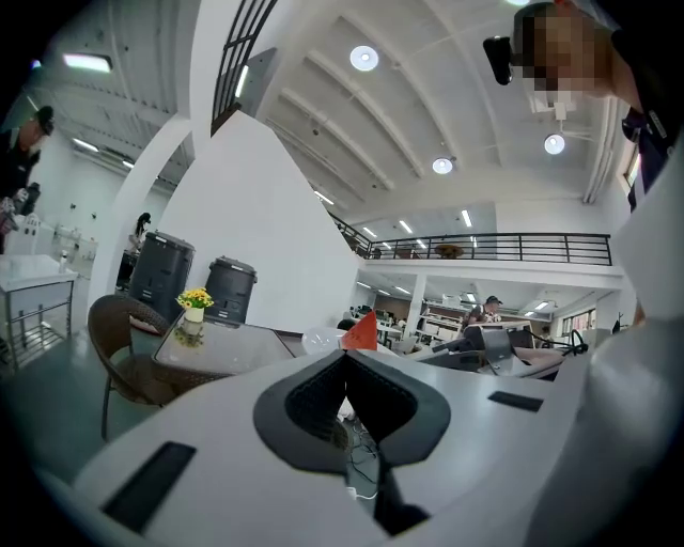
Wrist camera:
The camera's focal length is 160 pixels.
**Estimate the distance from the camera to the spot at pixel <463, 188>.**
It's roughly 4.19 m from the lens.

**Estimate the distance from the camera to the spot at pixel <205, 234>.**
It's roughly 1.90 m from the lens.

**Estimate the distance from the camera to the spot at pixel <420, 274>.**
It's roughly 4.51 m from the lens.

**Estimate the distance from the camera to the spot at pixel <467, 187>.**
It's roughly 4.10 m from the lens.

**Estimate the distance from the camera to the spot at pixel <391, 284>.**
It's roughly 7.01 m from the lens.

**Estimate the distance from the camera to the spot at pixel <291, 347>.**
It's roughly 2.56 m from the lens.

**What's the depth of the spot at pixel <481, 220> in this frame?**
I'd say 5.13 m.

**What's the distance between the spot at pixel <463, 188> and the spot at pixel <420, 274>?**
I'd say 3.24 m.

